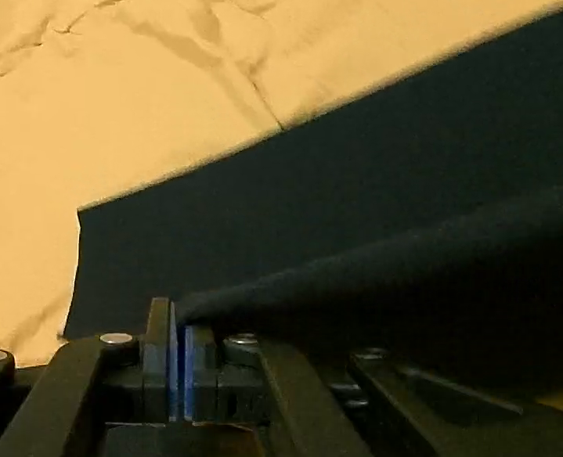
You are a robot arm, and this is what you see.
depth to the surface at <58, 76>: 46.8 centimetres
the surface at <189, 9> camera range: 43.8 centimetres
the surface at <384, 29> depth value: 33.6 centimetres
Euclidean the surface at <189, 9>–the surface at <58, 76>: 13.3 centimetres
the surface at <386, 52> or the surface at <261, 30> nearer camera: the surface at <386, 52>
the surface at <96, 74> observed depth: 44.7 centimetres
